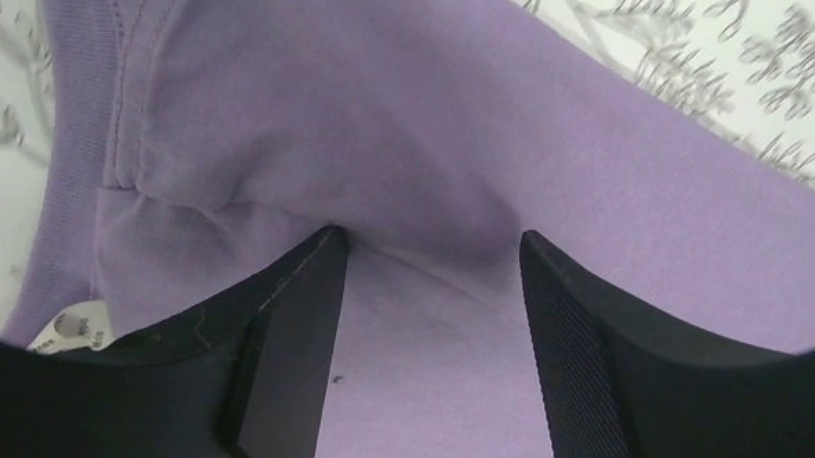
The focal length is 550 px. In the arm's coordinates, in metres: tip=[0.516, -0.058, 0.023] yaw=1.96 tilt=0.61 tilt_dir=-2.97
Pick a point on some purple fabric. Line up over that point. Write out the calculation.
Purple fabric: pixel (275, 72)
Going straight down, the gripper lands at: (427, 239)
Gap right in the picture ≈ -0.037 m
Gap up in the picture ≈ 0.046 m
Picture right, in the arm's axes = (cos(yaw), sin(yaw)) = (cos(1.96), sin(1.96)) = (-0.379, 0.925)
Picture up, in the arm's axes = (-sin(yaw), cos(yaw)) = (-0.925, -0.379)
Move = gap right × picture right + gap up × picture up = -0.037 × (-0.379, 0.925) + 0.046 × (-0.925, -0.379) = (-0.029, -0.052) m
Goal = tip + move = (0.516, -0.058) + (-0.029, -0.052) = (0.487, -0.110) m
Length of the move = √((-0.029)² + (-0.052)²) = 0.060 m
Lined up to begin with (within 0.02 m)? 0.060 ≥ 0.02, so no
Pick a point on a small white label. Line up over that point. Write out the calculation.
Small white label: pixel (78, 326)
Going straight down, the gripper lands at: (427, 239)
Gap right in the picture ≈ -0.096 m
Gap up in the picture ≈ -0.022 m
Picture right, in the arm's axes = (cos(yaw), sin(yaw)) = (cos(1.96), sin(1.96)) = (-0.379, 0.925)
Picture up, in the arm's axes = (-sin(yaw), cos(yaw)) = (-0.925, -0.379)
Move = gap right × picture right + gap up × picture up = -0.096 × (-0.379, 0.925) + (-0.022) × (-0.925, -0.379) = (0.057, -0.080) m
Goal = tip + move = (0.516, -0.058) + (0.057, -0.080) = (0.573, -0.138) m
Length of the move = √(0.057² + (-0.080)²) = 0.098 m
Lined up to begin with (within 0.02 m)? 0.098 ≥ 0.02, so no
